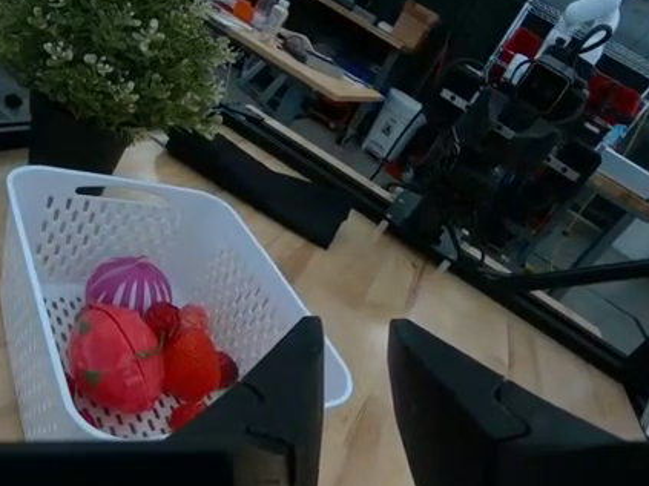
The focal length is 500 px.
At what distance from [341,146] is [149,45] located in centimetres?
333.5

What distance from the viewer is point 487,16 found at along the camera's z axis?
13.468 ft

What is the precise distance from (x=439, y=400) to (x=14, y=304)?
0.833 ft

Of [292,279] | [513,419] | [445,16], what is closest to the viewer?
[513,419]

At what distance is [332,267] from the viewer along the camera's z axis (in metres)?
0.564

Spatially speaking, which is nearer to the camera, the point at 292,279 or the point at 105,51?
the point at 105,51

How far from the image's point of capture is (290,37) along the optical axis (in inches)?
88.86

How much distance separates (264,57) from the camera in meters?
1.980

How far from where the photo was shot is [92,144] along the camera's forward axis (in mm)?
391

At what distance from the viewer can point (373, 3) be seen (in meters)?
4.409

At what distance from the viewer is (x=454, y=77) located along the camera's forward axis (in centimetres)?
55.3

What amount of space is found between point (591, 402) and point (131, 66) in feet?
2.061

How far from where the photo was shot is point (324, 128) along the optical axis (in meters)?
3.607

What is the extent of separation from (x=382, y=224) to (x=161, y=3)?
475 millimetres

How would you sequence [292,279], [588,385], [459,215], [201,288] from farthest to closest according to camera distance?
[459,215]
[588,385]
[292,279]
[201,288]

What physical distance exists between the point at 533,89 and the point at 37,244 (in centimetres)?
49.7

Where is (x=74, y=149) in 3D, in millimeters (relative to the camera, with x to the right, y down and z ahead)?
(-200, -75, 392)

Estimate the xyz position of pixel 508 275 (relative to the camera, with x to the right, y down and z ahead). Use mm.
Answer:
(272, 48, 742)

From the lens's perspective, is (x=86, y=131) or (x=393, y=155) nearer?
(x=86, y=131)

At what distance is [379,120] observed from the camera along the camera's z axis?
13.225ft

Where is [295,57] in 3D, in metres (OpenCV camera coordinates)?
(-0.129, -0.811, 2.194)

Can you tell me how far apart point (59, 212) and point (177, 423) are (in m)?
0.149

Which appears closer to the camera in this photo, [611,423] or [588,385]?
[611,423]
